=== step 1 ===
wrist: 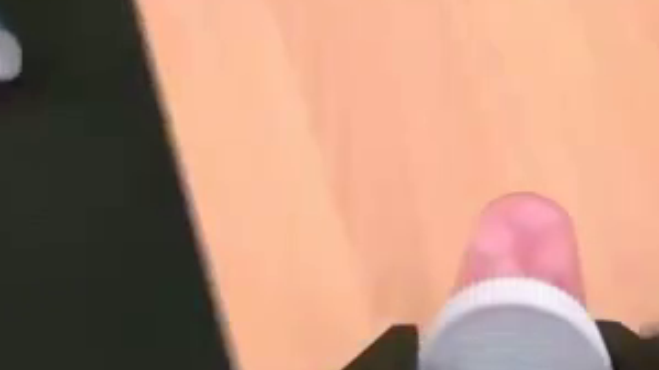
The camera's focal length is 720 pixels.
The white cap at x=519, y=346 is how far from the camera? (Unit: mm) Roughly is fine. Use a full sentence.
Along the camera's viewing axis, the white cap at x=519, y=346 is 92 mm out.

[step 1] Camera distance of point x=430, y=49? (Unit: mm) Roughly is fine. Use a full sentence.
The estimated depth of point x=430, y=49 from the camera is 263 mm.

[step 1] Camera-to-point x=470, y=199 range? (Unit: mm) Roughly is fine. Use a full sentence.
From where the picture was taken, point x=470, y=199 is about 242 mm away.

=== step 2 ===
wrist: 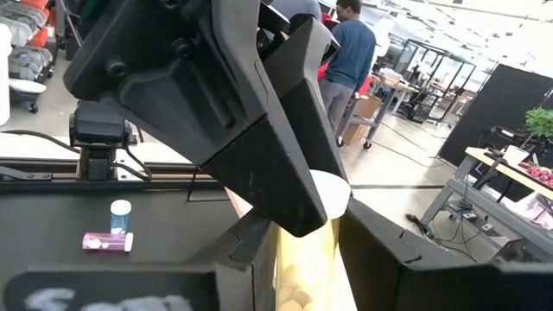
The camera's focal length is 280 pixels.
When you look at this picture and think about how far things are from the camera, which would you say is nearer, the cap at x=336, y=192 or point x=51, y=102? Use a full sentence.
Of the two, the cap at x=336, y=192 and point x=51, y=102, the one nearest the camera is the cap at x=336, y=192.

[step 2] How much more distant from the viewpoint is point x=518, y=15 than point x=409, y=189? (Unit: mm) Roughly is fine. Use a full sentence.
Along the optical axis, point x=518, y=15 lies beyond point x=409, y=189 by 860 mm.

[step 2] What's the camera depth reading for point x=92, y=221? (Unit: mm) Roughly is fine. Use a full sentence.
The distance from the camera to point x=92, y=221 is 445 mm.

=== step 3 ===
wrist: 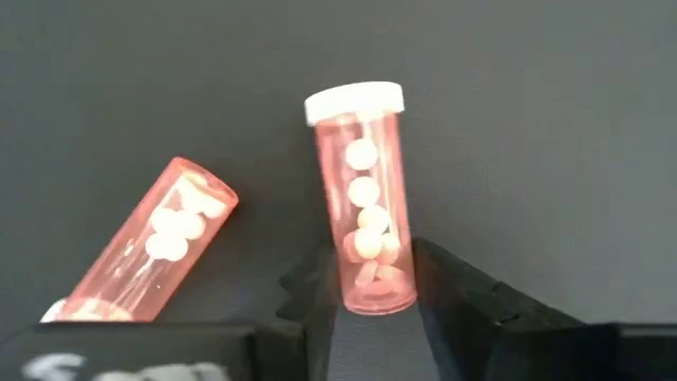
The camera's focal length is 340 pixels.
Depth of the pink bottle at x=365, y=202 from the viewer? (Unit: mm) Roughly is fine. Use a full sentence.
The depth of the pink bottle at x=365, y=202 is 95 mm.

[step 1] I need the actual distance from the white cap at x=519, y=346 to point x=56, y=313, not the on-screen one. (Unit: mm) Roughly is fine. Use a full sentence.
Point x=56, y=313 lies at a distance from the white cap at x=519, y=346 of about 366 mm.

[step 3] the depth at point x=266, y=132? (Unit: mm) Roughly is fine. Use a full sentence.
The distance from the camera to point x=266, y=132 is 118 mm.

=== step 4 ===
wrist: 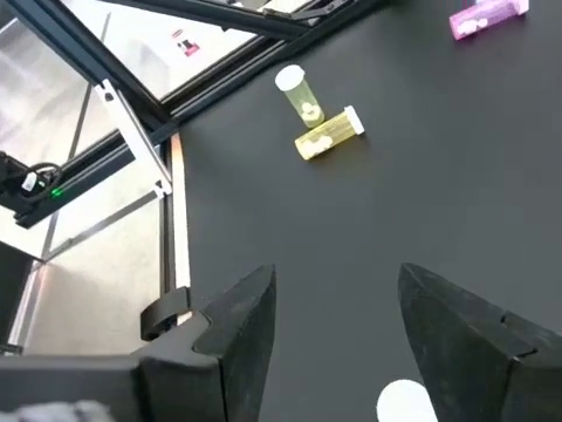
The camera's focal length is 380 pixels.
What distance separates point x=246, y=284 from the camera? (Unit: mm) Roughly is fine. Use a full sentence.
Point x=246, y=284 lies at roughly 89 mm from the camera.

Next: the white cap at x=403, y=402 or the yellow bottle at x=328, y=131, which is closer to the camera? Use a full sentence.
Of the white cap at x=403, y=402 and the yellow bottle at x=328, y=131, the shallower in depth is the white cap.

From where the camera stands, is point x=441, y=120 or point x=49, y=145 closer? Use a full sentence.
In the depth comparison of point x=441, y=120 and point x=49, y=145, the closer one is point x=441, y=120.

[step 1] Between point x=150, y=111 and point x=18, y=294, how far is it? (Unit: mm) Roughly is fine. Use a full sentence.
The direct distance between point x=18, y=294 and point x=150, y=111 works out to 126 mm.

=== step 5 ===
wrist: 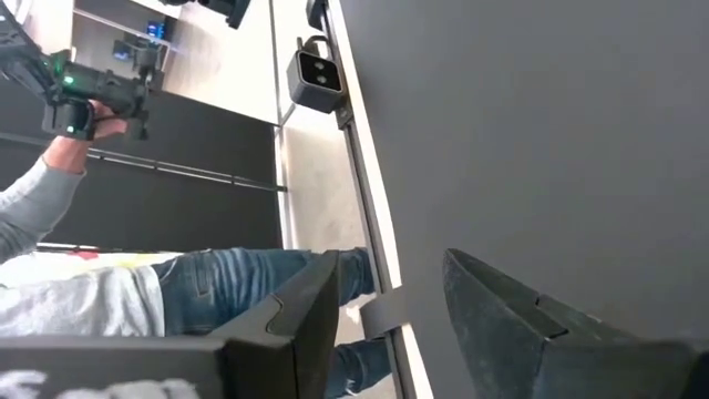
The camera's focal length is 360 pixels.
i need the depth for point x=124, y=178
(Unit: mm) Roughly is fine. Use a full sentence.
In this image, the depth of point x=124, y=178 is roughly 1799 mm.

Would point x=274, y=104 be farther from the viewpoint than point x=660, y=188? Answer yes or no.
yes

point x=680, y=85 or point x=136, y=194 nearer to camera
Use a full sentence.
Looking at point x=680, y=85 and point x=136, y=194, the camera sits closer to point x=680, y=85.

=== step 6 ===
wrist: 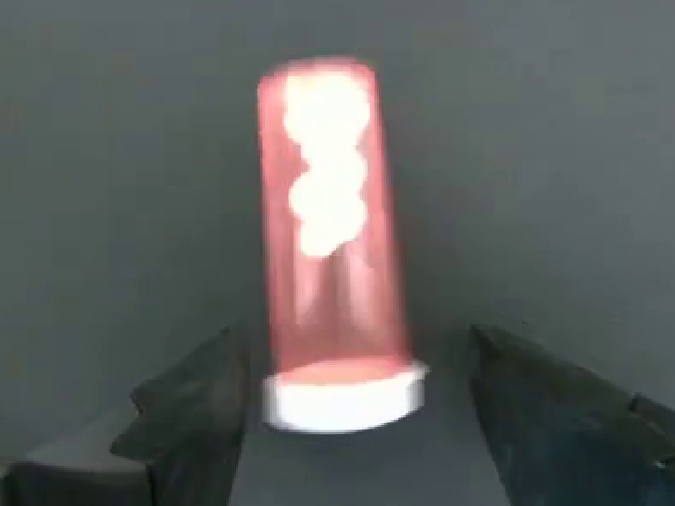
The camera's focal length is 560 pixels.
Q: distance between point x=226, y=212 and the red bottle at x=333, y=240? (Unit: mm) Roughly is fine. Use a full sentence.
The actual distance between point x=226, y=212 and the red bottle at x=333, y=240 is close to 28 mm.

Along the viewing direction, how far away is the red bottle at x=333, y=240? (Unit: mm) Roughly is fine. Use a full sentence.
From the viewpoint of this photo, the red bottle at x=333, y=240 is 105 mm away.

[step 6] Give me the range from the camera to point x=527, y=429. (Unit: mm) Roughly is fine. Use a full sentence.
The camera depth at point x=527, y=429 is 84 mm.

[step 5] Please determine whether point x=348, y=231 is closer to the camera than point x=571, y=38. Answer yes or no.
no

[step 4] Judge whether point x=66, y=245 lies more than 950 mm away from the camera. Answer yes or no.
yes

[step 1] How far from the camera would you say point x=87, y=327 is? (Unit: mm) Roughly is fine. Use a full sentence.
Point x=87, y=327 sits 405 mm from the camera.

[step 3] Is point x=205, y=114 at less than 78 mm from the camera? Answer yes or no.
no

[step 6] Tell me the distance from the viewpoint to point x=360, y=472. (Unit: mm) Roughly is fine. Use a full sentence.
From where the picture was taken, point x=360, y=472 is about 119 mm away.

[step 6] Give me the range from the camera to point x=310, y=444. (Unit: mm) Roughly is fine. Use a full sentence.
From where the picture was taken, point x=310, y=444 is about 120 mm away.

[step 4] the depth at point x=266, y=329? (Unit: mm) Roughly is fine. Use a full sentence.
Point x=266, y=329 sits 87 mm from the camera.

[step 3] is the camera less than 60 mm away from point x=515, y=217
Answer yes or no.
no

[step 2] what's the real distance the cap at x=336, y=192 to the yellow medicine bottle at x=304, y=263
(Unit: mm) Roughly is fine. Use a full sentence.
The direct distance between the cap at x=336, y=192 and the yellow medicine bottle at x=304, y=263 works out to 26 mm.

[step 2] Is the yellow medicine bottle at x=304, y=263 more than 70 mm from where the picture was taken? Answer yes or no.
yes

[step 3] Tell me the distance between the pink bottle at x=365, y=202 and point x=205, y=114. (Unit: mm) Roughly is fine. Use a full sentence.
The 3D distance between the pink bottle at x=365, y=202 and point x=205, y=114 comes to 65 mm.

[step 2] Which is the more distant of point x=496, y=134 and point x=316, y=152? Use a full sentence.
Looking at point x=496, y=134 and point x=316, y=152, the one further back is point x=496, y=134.

